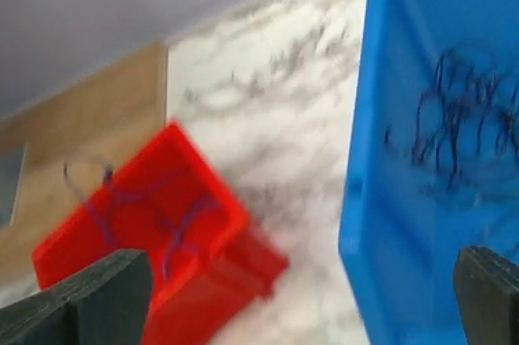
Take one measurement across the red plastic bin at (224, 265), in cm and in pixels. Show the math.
True size ≈ 12.9 cm
Edges: (92, 196), (214, 333)
Size in the image = √((214 - 92)² + (333 - 196)²) = 183 px
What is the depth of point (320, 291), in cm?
36.1
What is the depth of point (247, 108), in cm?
47.6
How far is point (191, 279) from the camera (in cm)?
31.3
